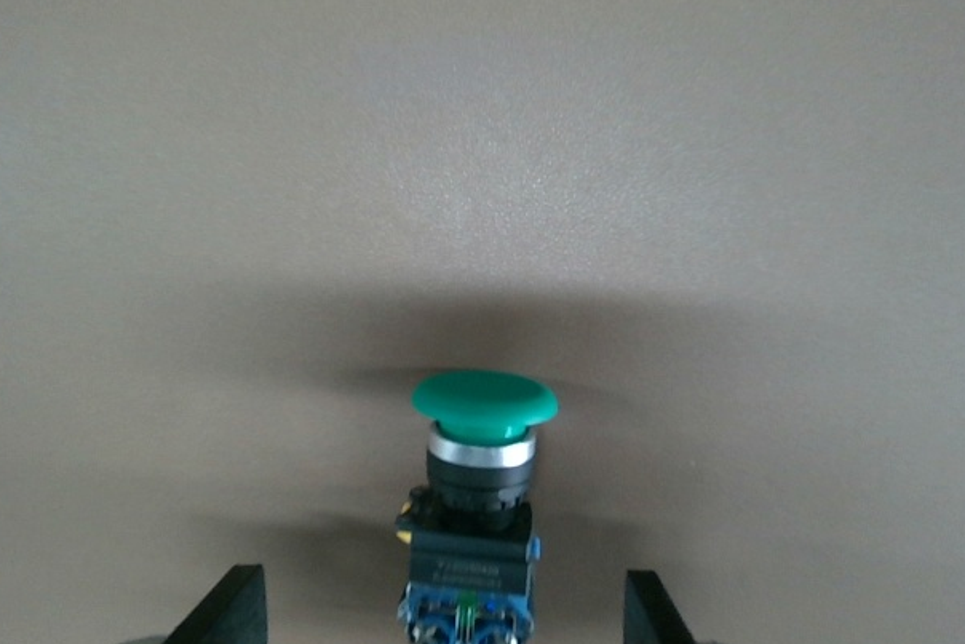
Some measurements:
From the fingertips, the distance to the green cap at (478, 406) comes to 49 millimetres.
